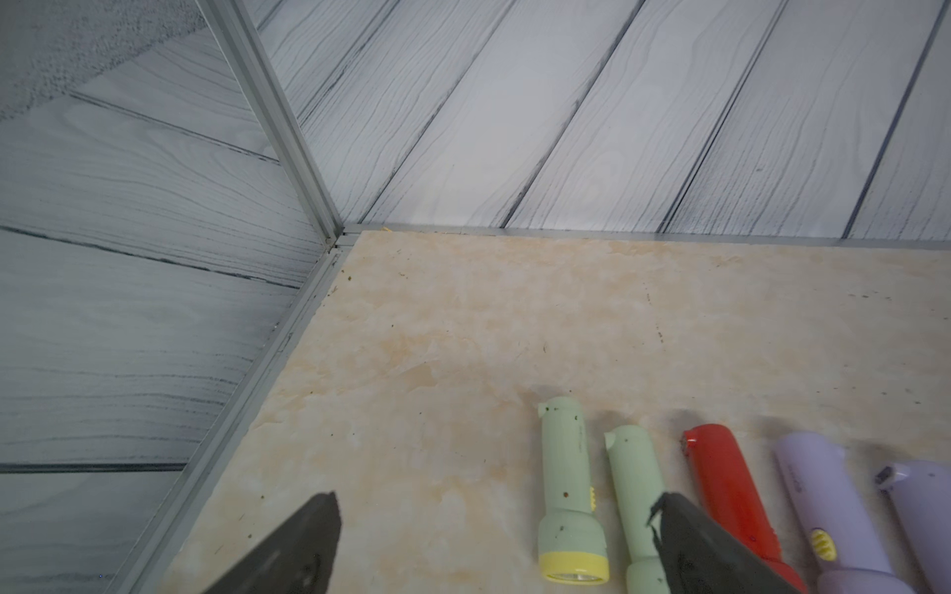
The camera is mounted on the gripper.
- L/R of the green flashlight located at (572,545) w.r.t. gripper: right
- fingertip approach distance the red flashlight located at (711,450): 4.8 inches
- the red flashlight located at (711,450) horizontal side vs hand: right
